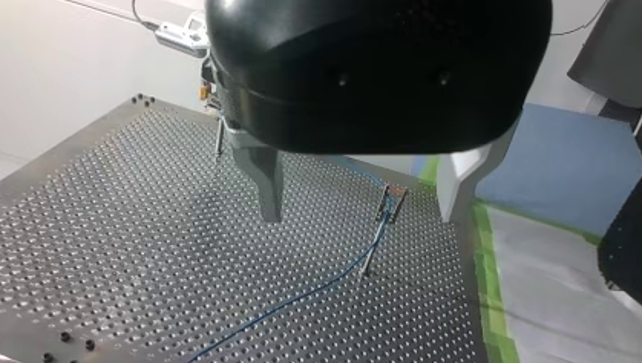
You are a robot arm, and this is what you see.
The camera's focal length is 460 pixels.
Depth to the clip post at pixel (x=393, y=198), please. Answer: 71.5 centimetres.
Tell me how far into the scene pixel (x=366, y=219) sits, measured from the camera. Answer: 89.9 centimetres.
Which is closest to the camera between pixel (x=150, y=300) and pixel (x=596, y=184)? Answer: Pixel (x=150, y=300).
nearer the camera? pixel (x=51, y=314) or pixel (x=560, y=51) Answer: Pixel (x=51, y=314).
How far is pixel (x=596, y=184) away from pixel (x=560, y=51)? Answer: 50.4 centimetres.
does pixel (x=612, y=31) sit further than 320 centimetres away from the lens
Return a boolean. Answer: False
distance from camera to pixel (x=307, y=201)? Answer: 90.0 centimetres.
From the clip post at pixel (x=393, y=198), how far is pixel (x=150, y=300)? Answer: 37.3 centimetres.
